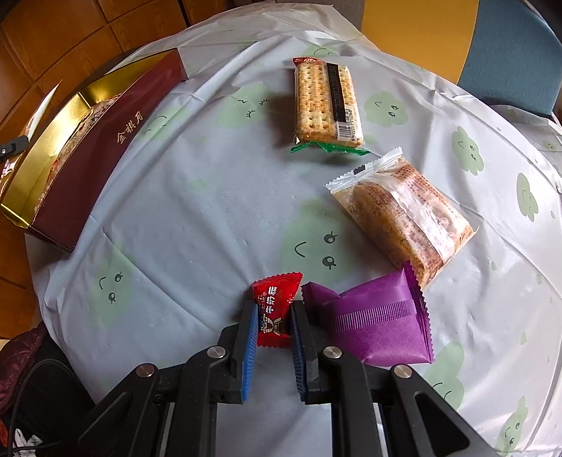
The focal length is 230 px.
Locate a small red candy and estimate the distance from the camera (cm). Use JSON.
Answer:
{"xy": [274, 306], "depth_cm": 11.3}

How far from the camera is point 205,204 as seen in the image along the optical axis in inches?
6.03

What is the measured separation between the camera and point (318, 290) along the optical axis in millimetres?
110

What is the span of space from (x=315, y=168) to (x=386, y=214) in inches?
2.45

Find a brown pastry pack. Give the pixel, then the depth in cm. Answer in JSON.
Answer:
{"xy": [403, 211], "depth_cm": 12.1}

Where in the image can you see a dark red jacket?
(9,379)

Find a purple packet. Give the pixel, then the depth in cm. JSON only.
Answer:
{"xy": [377, 321], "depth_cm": 8.9}

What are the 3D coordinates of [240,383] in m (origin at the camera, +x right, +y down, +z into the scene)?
(-0.013, 0.050, 0.062)

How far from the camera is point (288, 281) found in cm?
11.8

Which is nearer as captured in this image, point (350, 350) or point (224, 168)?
point (350, 350)

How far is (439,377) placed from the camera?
95 millimetres

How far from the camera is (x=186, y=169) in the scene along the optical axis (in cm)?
16.7

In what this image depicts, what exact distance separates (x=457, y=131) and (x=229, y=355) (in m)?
0.275

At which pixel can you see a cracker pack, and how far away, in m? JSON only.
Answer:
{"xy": [326, 101], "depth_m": 0.161}

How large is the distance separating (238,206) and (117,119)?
16.0 centimetres

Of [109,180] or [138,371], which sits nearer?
[138,371]

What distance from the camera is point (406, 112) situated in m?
0.189

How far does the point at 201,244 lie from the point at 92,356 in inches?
4.89

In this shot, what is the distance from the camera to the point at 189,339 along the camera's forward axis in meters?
0.115

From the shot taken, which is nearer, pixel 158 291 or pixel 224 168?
pixel 158 291

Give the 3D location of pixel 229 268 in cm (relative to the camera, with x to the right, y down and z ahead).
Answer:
(-3.0, 2.3, 13.3)

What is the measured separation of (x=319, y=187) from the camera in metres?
0.154
